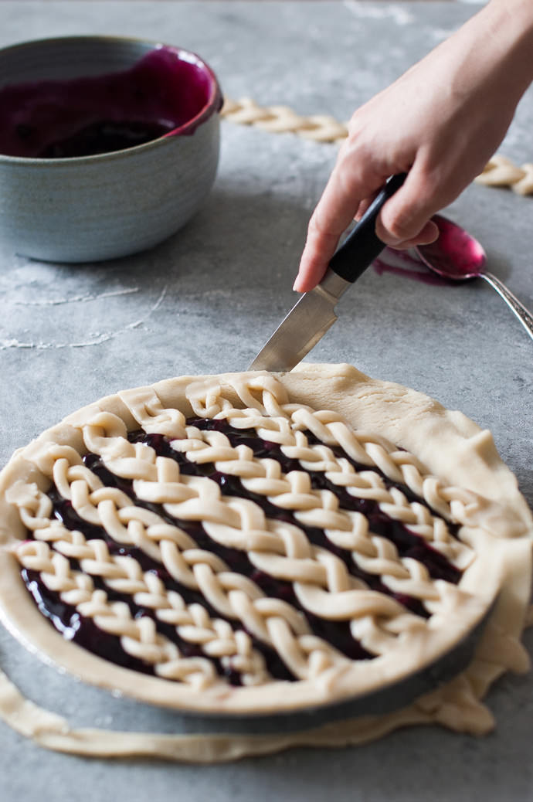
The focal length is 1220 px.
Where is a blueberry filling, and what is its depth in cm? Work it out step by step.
Location: (231, 555)
Edges: (22, 572), (455, 533)
Size in pixels = sqrt((455 - 22)^2 + (572 - 533)^2) = 435 px
Real size: about 21.1 cm
Depth = focal length * real size / size in pixels = 1220 * 21.1 / 435 = 59.2 cm
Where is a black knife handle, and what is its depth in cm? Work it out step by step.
Location: (364, 237)
Edges: (341, 277), (401, 172)
Size in pixels = sqrt((401 - 341)^2 + (277 - 172)^2) = 121 px
Real size: about 6.5 cm
Depth = focal length * real size / size in pixels = 1220 * 6.5 / 121 = 65.5 cm
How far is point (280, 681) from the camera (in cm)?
55.2
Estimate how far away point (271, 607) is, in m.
0.56
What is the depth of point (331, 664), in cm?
55.1
